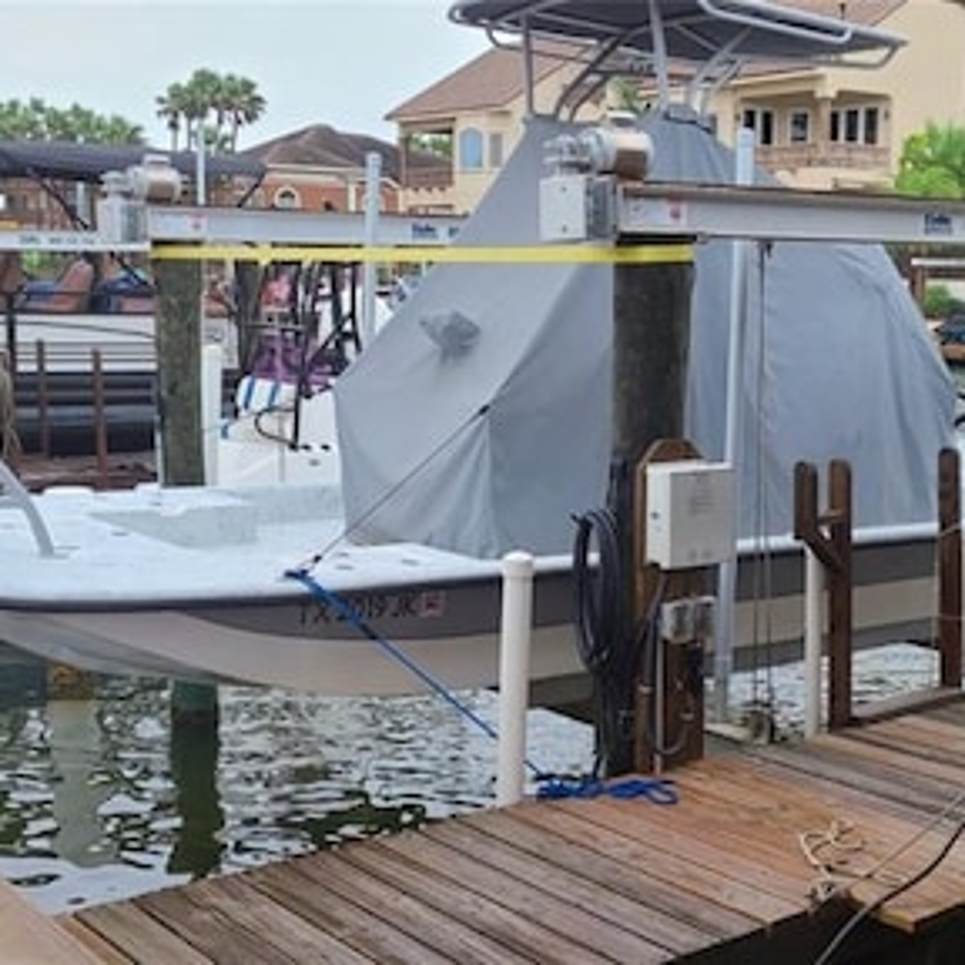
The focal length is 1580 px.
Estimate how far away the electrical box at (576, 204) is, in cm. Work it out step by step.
Edge pixels: (538, 206), (614, 206)
Actual size: about 23.8 cm
Apparent size = 614 - 538 = 76 px
Distance from the camera = focal length * actual size / apparent size = 1580 * 23.8 / 76 = 494.8 cm
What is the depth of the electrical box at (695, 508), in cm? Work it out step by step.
Edge pixels: (690, 460), (690, 569)
Actual size: about 34.8 cm
Apparent size = 569 - 460 = 109 px
Distance from the camera = focal length * actual size / apparent size = 1580 * 34.8 / 109 = 504.4 cm
